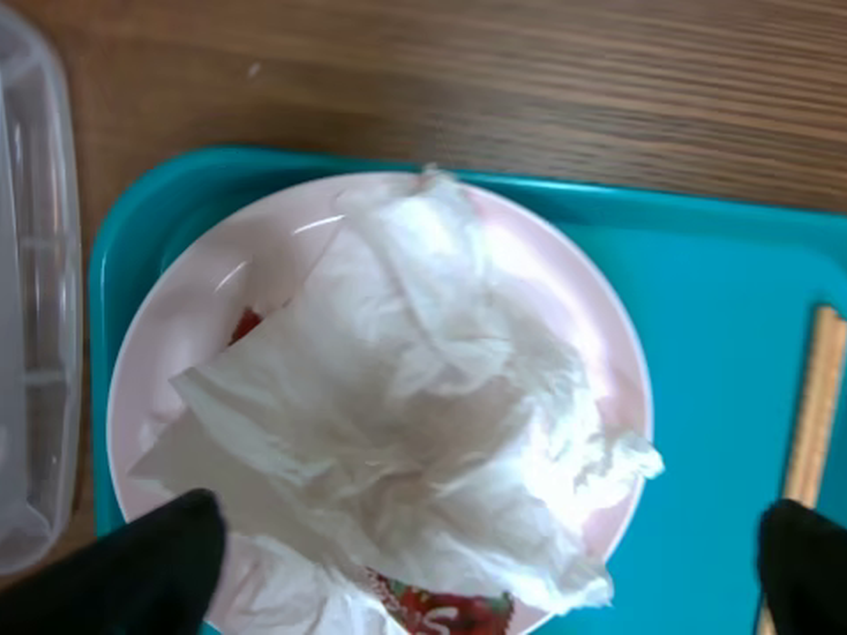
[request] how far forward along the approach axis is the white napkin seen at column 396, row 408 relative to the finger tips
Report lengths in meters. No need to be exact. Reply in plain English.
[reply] Looking down the gripper's axis, the fingertips are behind the white napkin seen at column 396, row 408 by 0.08 meters.
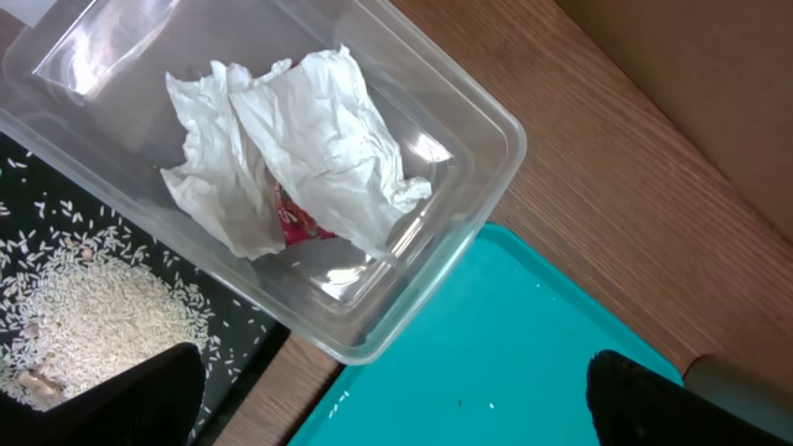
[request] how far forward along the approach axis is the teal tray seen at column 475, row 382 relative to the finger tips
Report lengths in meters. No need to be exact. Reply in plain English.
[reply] Looking down the gripper's axis, the fingertips are behind the teal tray seen at column 475, row 382 by 0.19 meters.
